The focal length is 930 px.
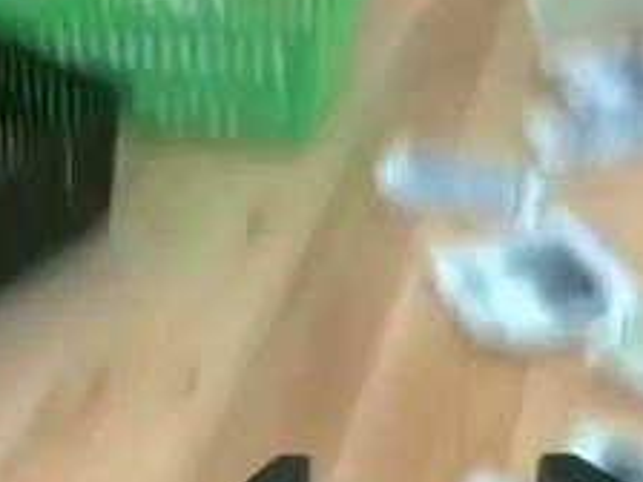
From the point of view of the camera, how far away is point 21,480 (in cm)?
24.6

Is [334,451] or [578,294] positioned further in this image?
[578,294]

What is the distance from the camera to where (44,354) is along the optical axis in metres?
0.29

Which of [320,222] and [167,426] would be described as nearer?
[167,426]

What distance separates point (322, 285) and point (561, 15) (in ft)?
0.76

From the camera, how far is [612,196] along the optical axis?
13.43 inches

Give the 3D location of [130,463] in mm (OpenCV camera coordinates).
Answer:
(-52, 61, 249)

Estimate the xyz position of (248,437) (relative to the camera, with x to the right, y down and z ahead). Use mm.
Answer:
(-20, 55, 255)

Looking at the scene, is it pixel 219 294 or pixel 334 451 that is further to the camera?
pixel 219 294

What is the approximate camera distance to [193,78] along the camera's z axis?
14.30 inches

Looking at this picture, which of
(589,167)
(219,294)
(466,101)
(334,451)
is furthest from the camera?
(466,101)

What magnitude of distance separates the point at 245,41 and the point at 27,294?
0.12 metres

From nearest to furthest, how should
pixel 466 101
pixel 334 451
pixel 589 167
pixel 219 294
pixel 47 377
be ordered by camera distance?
pixel 334 451
pixel 47 377
pixel 219 294
pixel 589 167
pixel 466 101

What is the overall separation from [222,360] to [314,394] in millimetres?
32

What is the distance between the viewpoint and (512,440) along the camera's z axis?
0.25 m

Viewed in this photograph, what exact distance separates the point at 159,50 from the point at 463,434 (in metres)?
0.19

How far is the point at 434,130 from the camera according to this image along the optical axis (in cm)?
38.3

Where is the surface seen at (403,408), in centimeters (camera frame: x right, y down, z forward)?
(2.3, 4.8, 26.2)

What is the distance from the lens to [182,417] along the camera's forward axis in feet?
0.86

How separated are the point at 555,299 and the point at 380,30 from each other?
0.21 meters

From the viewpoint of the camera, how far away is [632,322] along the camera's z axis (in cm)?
28.6

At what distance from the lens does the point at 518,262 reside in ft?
1.02

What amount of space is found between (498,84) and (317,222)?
126 mm
